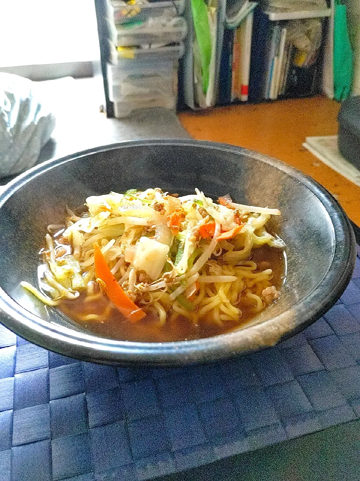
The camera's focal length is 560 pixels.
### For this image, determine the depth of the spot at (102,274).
100.9 centimetres.

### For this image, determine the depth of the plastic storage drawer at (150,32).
166.6 centimetres.

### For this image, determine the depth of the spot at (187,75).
182.7 centimetres.

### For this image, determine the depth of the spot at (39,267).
105.2 centimetres.

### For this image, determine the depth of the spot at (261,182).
113.8 centimetres.

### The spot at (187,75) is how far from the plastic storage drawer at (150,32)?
21.3 centimetres.

